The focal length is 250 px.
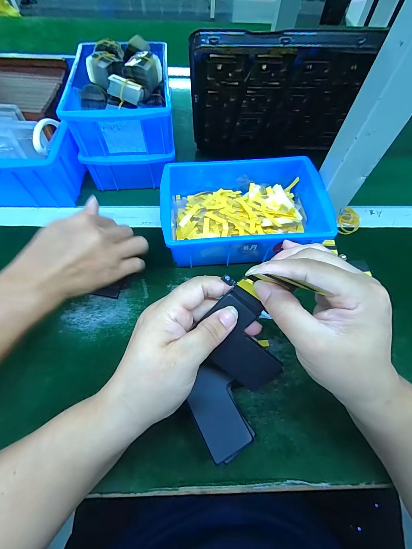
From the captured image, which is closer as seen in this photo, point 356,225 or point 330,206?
point 330,206

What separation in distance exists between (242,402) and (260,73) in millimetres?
342

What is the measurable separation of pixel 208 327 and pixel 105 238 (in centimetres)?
14.0

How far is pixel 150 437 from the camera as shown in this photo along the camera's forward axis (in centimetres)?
23.9

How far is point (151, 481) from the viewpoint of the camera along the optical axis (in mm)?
223

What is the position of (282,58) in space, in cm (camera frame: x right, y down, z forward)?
(7.4, -21.1, 24.5)

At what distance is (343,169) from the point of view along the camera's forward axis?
0.284 m

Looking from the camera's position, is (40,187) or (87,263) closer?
(87,263)

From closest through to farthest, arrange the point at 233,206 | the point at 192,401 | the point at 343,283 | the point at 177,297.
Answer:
the point at 343,283 → the point at 177,297 → the point at 192,401 → the point at 233,206

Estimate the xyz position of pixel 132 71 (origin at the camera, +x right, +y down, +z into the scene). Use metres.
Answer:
(-0.095, -0.266, 0.328)

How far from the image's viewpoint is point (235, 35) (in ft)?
0.715

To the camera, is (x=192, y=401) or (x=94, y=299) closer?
(x=192, y=401)

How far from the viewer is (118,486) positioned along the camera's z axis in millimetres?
220

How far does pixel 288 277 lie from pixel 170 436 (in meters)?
0.191

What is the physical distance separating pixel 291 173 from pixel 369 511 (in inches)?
20.78

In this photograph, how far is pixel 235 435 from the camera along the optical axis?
211 millimetres

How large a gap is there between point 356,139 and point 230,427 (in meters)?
0.300

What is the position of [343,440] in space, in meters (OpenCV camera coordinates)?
(0.130, 0.157, 0.238)

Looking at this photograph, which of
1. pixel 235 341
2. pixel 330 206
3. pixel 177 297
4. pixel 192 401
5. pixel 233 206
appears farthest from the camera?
pixel 233 206

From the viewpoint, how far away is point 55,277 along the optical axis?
0.753ft

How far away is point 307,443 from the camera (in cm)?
23.8

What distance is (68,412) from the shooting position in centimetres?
17.6

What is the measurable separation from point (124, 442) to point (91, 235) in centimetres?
17.3
